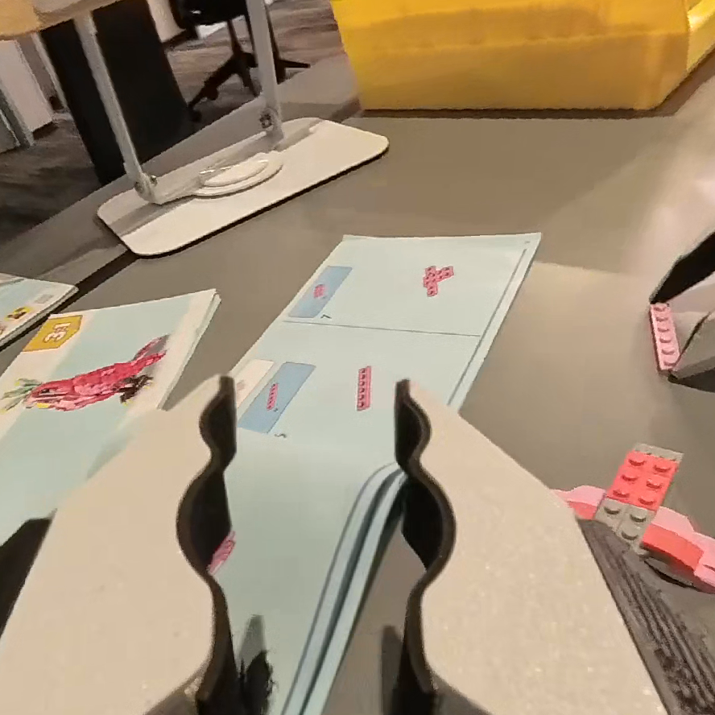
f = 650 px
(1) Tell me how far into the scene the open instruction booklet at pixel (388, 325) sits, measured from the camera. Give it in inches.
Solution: 13.7
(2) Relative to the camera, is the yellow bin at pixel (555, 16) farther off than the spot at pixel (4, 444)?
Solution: Yes
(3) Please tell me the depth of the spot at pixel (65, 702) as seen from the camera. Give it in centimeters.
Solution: 6.2
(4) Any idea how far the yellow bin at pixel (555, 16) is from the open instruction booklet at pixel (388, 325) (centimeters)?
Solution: 29.1
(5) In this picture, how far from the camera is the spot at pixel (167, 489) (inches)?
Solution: 3.8
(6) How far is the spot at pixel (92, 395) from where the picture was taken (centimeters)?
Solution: 34.8
